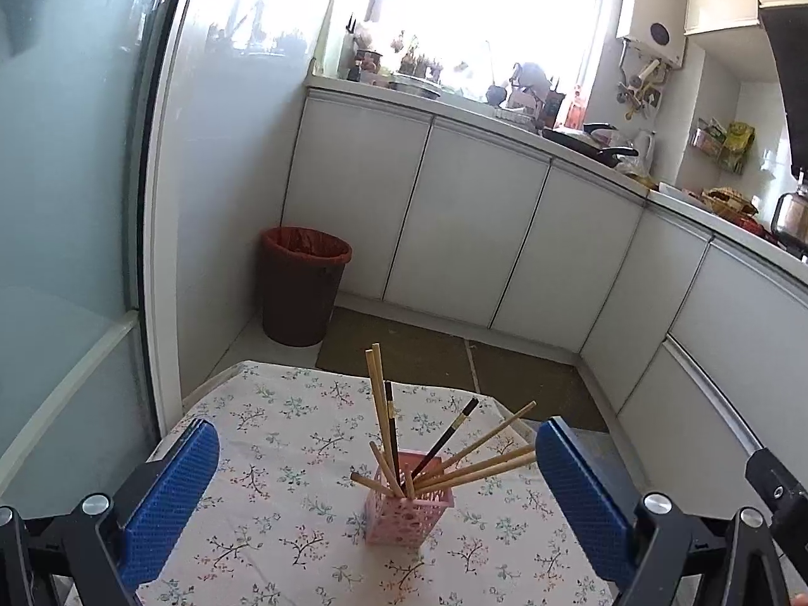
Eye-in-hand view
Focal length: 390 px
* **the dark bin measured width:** 22.6 centimetres.
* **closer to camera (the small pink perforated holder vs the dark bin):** The small pink perforated holder.
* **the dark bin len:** 37.2 centimetres.
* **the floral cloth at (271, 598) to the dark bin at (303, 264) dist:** 82.9 centimetres.
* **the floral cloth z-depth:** 31.2 centimetres.
